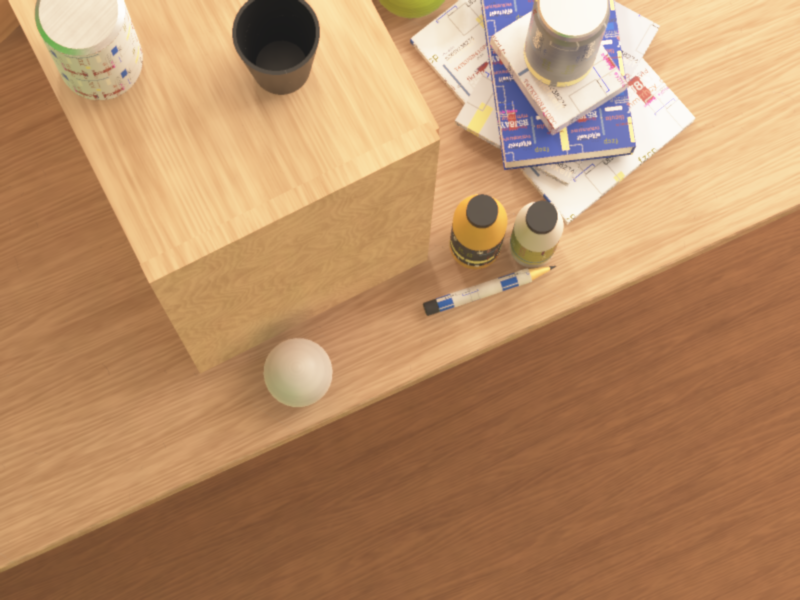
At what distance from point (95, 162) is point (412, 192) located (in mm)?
282

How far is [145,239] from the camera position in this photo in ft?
5.18

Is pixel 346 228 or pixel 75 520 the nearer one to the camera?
pixel 346 228

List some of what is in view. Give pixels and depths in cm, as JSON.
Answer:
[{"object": "bottle", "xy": [536, 234], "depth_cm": 193.5}, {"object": "ball", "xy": [298, 372], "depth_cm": 195.1}]

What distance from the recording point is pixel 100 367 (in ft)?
6.62

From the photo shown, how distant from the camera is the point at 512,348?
2778 millimetres

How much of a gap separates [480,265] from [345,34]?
0.46m

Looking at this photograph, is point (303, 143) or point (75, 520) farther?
point (75, 520)

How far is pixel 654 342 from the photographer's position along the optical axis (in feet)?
9.13

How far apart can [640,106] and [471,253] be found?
0.809 ft

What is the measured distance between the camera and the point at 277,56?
5.264 feet

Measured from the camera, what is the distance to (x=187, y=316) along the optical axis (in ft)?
5.73

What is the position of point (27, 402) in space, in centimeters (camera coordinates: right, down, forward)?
(-36.6, 10.1, 201.0)

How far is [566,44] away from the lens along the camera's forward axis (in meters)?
1.86

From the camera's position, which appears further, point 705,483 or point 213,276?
point 705,483

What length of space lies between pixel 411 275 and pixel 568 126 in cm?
21.4

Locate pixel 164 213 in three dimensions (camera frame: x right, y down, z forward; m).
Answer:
(-0.182, -0.067, 1.584)

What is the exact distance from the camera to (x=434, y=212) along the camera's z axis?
205.0cm
